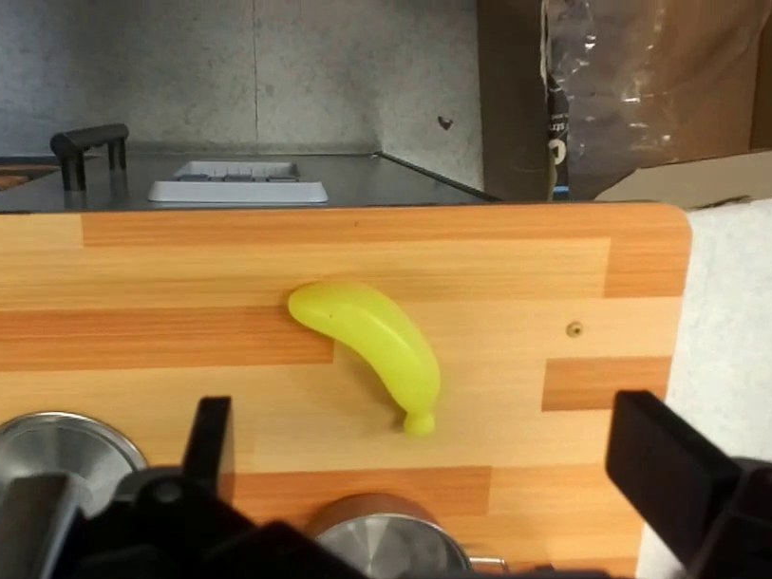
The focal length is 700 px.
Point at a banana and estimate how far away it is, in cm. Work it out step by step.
Pixel: (387, 344)
Opposite edges: (316, 282), (436, 403)
Size in pixels = √((436 - 316)² + (403 - 282)²) = 170 px
Actual size ≈ 8.3 cm
Distance = focal length × actual size / size in pixels = 700 × 8.3 / 170 = 34.2 cm
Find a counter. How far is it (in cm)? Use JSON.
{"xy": [12, 399], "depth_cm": 34.6}
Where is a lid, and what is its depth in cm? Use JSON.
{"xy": [55, 450], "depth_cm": 35.6}
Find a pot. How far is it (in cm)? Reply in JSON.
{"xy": [391, 545], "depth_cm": 37.0}
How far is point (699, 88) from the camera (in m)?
0.800
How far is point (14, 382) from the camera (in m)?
0.343
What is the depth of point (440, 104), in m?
0.837
